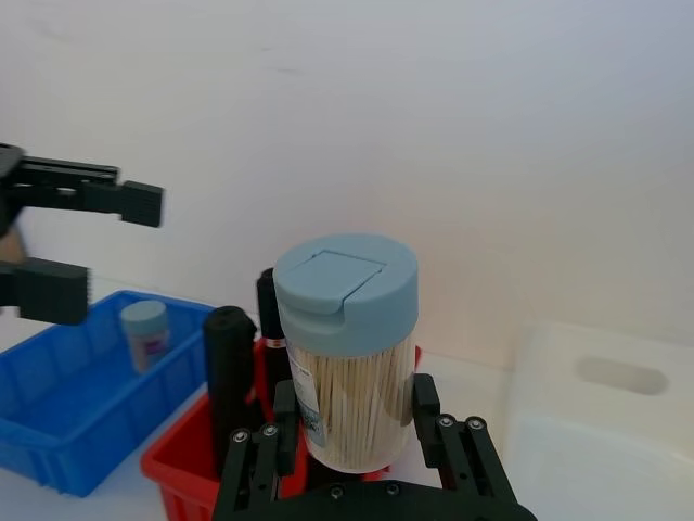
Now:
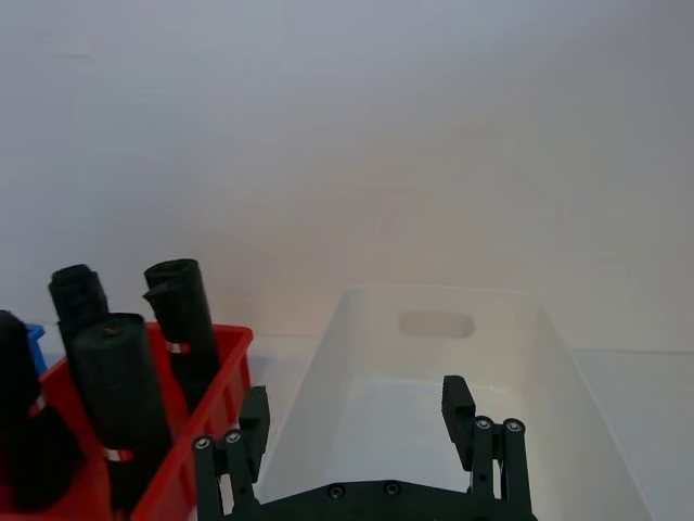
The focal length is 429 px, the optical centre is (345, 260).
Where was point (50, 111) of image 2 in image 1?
[253, 117]
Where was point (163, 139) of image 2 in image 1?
[351, 152]
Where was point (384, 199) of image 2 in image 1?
[570, 235]
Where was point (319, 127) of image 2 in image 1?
[514, 156]
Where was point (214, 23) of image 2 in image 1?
[425, 47]
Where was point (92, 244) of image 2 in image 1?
[265, 240]
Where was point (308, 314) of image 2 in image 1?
[461, 335]
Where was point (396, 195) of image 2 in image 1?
[584, 233]
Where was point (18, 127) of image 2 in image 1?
[223, 129]
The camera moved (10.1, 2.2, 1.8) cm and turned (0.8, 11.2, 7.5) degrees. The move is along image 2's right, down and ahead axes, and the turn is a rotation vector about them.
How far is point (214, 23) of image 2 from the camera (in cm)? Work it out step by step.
In image 1: (425, 47)
Lens distortion: small
Corrected for the turn = (425, 47) rotated by (-0.8, -11.2, -7.5) degrees = (313, 54)
Disparity in x = 313 - 214 = 99 px
Pixels from centre = 313 - 345 = -32 px
Depth = (focal length × move right - pixels from centre × move ahead) / disparity = (429 × 10.1 - (-32) × 1.8) / 99 = (4332.9 - (-57.6)) / 99 = 4390.5 / 99 = 44.3 cm
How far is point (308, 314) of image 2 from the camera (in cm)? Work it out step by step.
In image 1: (461, 335)
Lens distortion: small
Corrected for the turn = (461, 335) rotated by (-0.8, -11.2, -7.5) degrees = (384, 329)
Disparity in x = 384 - 308 = 76 px
Pixels from centre = 384 - 345 = 39 px
Depth = (focal length × move right - pixels from centre × move ahead) / disparity = (429 × 10.1 - 39 × 1.8) / 76 = (4332.9 - 70.2) / 76 = 4262.7 / 76 = 56.1 cm
